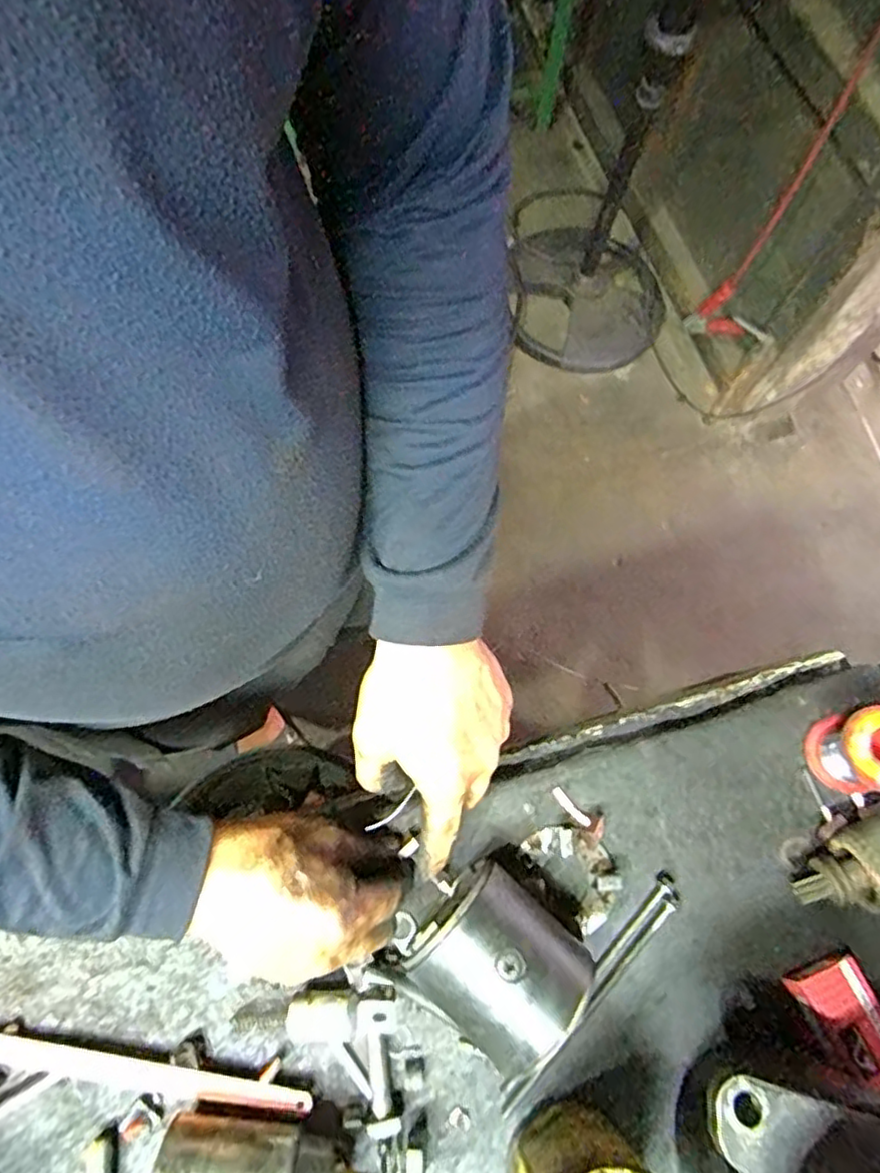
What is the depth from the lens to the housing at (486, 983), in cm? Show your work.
Edges: (438, 911), (566, 1037)
Physical size across the view ≈ 10.9 cm
Apparent size = sqrt((566 - 438)^2 + (1037 - 911)^2) = 180 px
Focal length ≈ 650 px
Distance = focal length * physical size / apparent size = 650 * 10.9 / 180 = 39.4 cm
